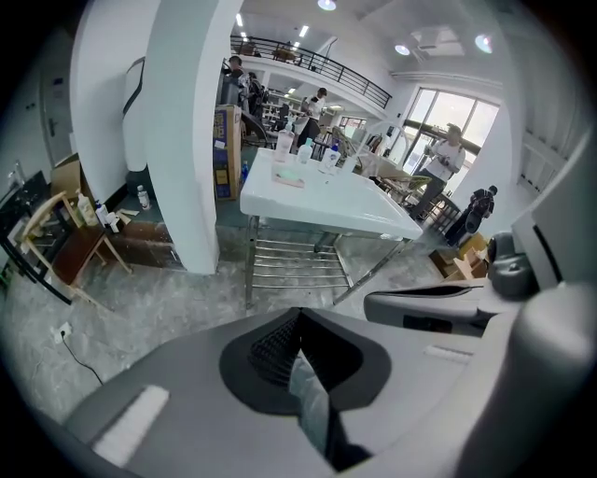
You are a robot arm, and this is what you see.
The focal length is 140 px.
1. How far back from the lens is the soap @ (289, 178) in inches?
approx. 21.6in
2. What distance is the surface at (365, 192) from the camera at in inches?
approx. 29.5in
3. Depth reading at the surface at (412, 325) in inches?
approx. 3.0in
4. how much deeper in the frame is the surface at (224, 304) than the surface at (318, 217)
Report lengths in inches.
approx. 17.6in
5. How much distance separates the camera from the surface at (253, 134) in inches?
approx. 53.7in
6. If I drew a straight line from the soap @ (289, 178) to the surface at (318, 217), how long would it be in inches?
approx. 11.1in
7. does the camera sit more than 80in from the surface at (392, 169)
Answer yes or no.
no
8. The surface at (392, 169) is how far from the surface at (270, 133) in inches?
approx. 61.7in
